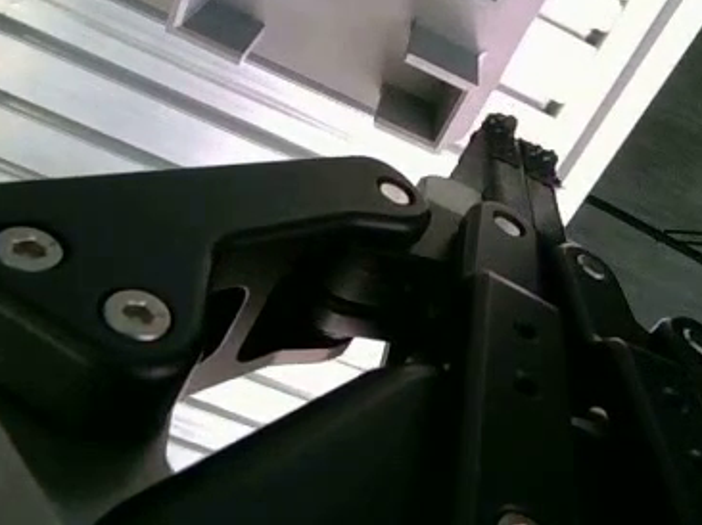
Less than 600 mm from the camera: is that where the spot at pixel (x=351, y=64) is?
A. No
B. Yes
B. Yes
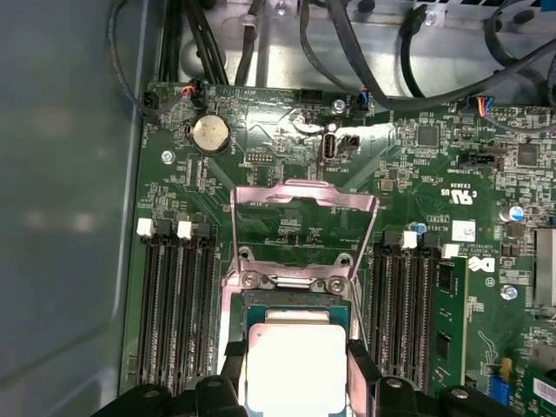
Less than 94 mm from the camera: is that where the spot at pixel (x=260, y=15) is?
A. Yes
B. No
B. No
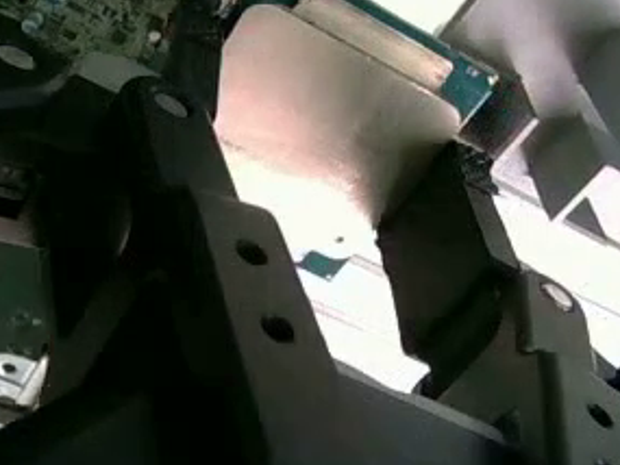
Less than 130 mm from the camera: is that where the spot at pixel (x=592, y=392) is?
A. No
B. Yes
B. Yes
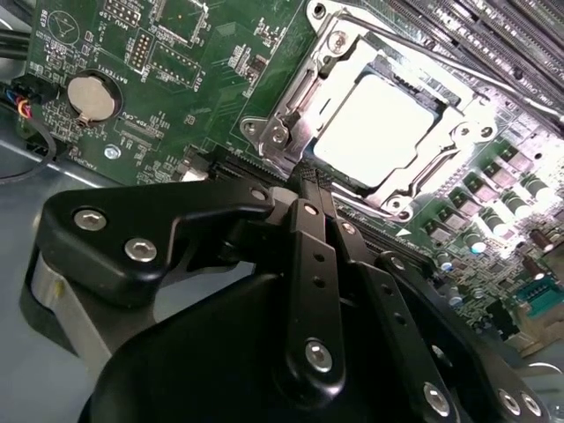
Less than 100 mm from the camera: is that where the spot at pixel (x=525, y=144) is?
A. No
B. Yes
A. No
